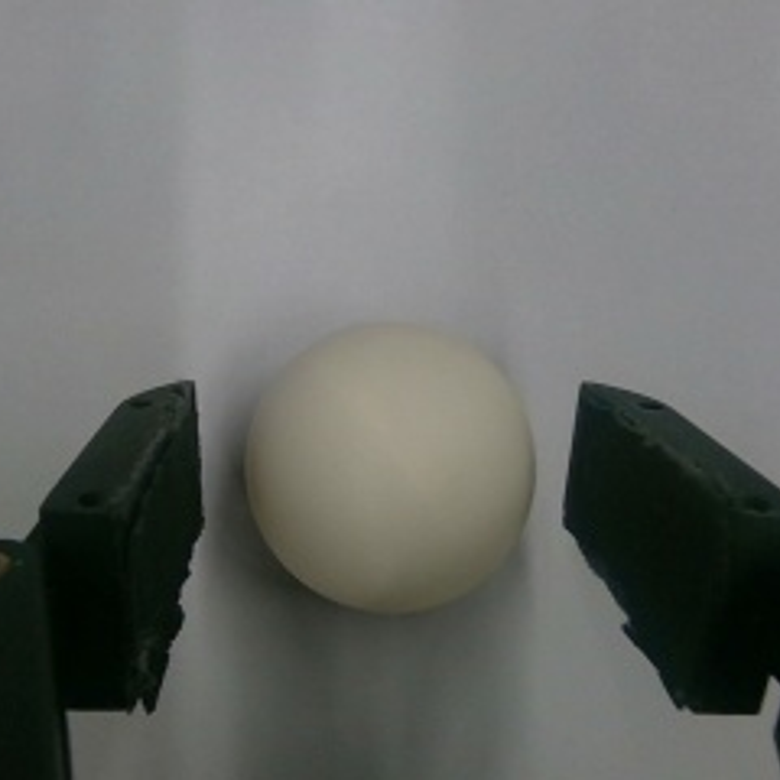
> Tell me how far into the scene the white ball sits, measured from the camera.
8.2 centimeters.
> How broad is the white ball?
3.6 centimeters.
